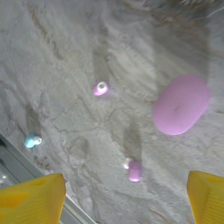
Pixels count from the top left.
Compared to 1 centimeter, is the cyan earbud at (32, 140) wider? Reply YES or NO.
YES.
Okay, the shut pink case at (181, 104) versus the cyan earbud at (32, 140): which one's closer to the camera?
shut pink case
